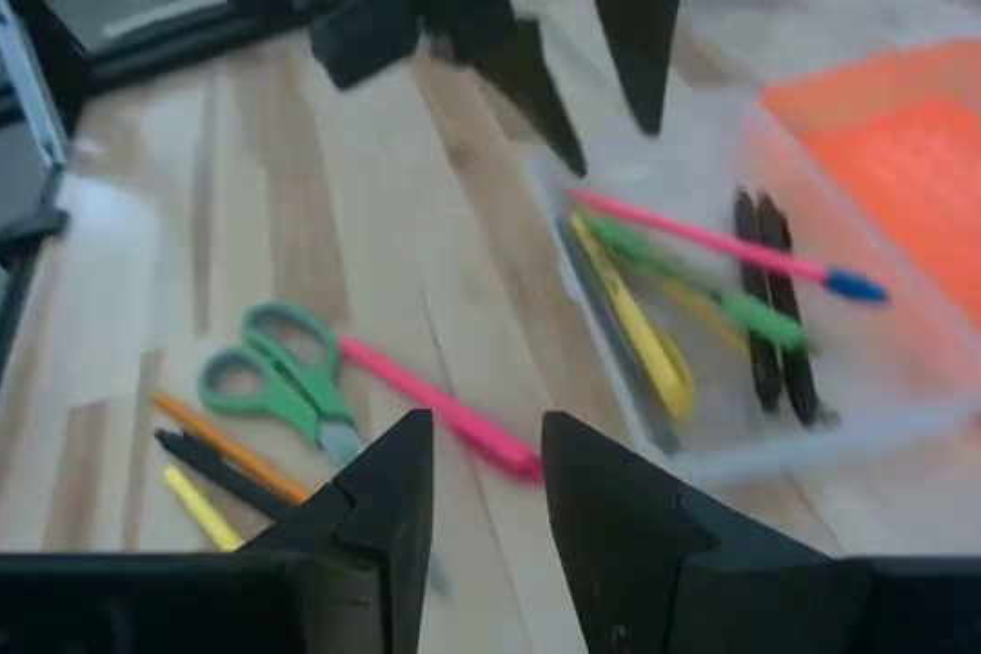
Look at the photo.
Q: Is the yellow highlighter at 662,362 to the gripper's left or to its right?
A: right
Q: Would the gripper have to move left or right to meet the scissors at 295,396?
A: left
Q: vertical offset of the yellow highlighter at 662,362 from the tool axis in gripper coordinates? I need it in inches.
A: down 2.0 in
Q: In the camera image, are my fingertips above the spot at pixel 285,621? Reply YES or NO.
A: YES
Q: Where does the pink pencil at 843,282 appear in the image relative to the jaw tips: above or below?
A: above
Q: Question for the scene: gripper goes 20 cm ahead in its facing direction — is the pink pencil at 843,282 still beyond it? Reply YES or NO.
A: NO
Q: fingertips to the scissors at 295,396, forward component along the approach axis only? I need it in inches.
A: 7.1 in
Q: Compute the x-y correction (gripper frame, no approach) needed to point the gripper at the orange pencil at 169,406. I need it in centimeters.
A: left 15.6 cm and down 9.6 cm
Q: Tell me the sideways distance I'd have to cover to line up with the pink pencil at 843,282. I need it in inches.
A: right 6.6 in
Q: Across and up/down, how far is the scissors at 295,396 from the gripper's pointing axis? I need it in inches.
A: left 3.2 in and down 3.3 in
